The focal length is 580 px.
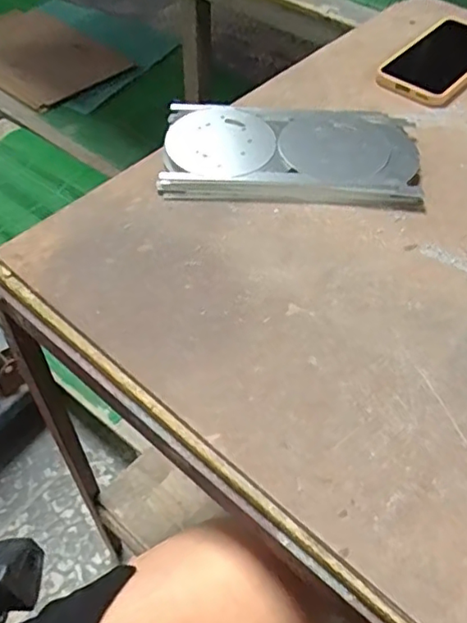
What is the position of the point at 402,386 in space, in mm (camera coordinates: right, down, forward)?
(112, 50, 386)

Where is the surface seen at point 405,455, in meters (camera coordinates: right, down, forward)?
(0.105, 0.088, 0.355)

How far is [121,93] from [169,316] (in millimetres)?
1623

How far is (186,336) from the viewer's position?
0.403m

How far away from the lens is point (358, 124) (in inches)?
20.91

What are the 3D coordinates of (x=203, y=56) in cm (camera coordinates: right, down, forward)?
(-5.3, -44.8, 101.6)

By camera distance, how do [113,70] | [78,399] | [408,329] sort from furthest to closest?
1. [113,70]
2. [78,399]
3. [408,329]

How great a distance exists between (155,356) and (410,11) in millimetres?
561

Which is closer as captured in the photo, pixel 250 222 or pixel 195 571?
pixel 195 571

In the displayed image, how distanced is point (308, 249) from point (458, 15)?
0.436 meters

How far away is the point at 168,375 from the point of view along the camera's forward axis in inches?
15.10

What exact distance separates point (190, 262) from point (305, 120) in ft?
0.617

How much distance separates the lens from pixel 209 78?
1049mm

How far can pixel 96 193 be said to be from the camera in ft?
1.629

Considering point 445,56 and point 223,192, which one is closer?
point 223,192

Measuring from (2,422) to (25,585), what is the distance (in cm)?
88.0

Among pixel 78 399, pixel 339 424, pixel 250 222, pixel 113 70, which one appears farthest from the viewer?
pixel 113 70

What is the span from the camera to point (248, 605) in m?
0.379

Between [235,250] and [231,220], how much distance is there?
0.033 metres

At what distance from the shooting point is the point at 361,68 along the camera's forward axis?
612 millimetres

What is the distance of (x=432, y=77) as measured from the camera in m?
0.598

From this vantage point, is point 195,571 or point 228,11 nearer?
point 195,571

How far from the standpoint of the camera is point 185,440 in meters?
0.367
